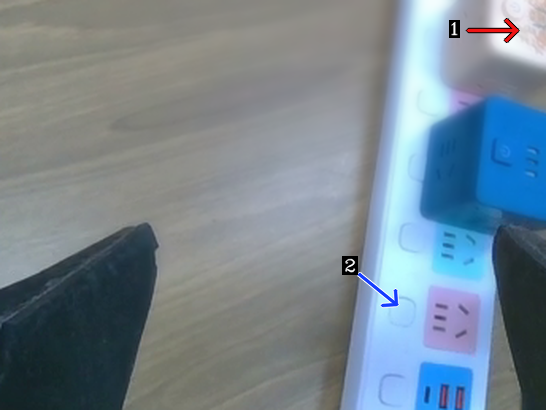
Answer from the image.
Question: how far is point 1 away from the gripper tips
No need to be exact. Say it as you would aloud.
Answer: Twenty-three centimetres.

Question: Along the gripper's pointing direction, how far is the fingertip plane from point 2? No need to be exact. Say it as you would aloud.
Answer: Eight centimetres.

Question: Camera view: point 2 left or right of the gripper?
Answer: Right.

